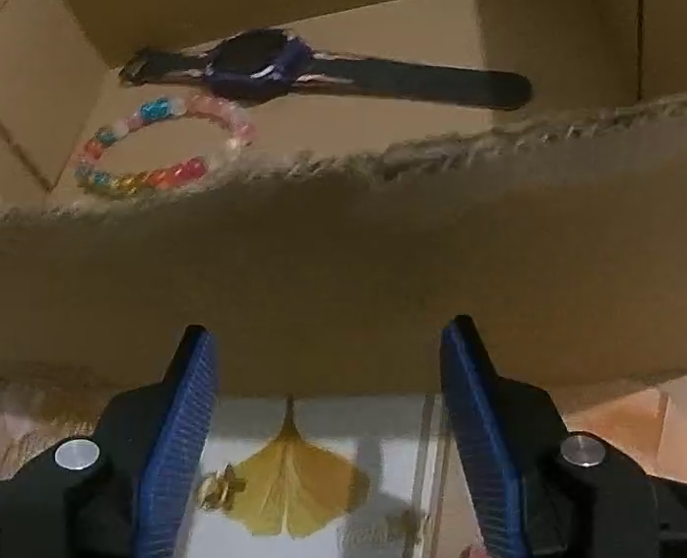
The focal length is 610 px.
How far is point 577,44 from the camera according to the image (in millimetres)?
234

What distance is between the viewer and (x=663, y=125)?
7.8 cm

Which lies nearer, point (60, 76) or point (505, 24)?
point (505, 24)

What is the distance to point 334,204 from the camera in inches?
3.95

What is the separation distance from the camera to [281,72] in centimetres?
27.0

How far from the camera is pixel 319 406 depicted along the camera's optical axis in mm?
198

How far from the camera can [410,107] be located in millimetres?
245

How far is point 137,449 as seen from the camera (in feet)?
0.273

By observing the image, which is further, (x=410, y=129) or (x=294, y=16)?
(x=294, y=16)

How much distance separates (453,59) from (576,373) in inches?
6.07

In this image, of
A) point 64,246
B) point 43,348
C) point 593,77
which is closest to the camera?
point 64,246

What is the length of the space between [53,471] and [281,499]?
0.120m

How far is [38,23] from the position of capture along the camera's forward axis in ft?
0.945

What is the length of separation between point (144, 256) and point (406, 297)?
2.20 inches

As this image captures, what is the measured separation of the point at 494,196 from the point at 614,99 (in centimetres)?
15.1

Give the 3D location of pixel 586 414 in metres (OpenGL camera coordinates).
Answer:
(0.072, -0.042, -0.168)

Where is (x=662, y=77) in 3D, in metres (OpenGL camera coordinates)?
(0.106, 0.063, -0.172)

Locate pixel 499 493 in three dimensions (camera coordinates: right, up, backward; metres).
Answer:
(0.021, -0.030, -0.079)

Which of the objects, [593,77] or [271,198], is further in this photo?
[593,77]

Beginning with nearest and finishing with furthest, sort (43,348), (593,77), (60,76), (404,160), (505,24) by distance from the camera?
(404,160)
(43,348)
(593,77)
(505,24)
(60,76)

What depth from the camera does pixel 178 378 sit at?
99mm

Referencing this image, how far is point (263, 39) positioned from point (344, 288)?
0.664ft

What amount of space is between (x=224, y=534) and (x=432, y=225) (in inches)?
5.28
